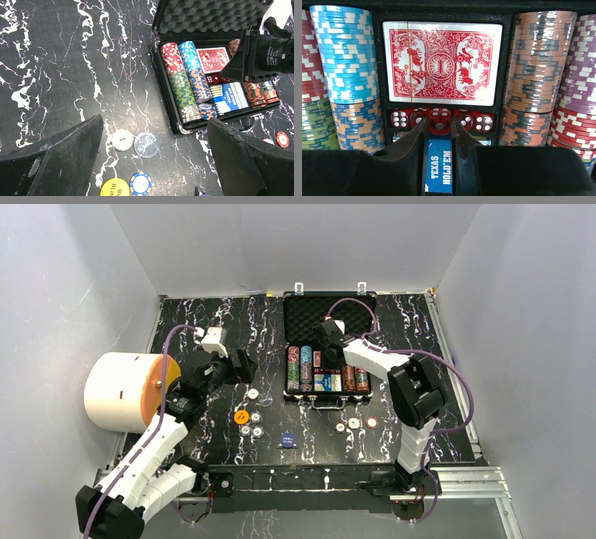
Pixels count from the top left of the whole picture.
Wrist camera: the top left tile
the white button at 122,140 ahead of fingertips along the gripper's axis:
69 mm
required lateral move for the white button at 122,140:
left
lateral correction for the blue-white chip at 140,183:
left
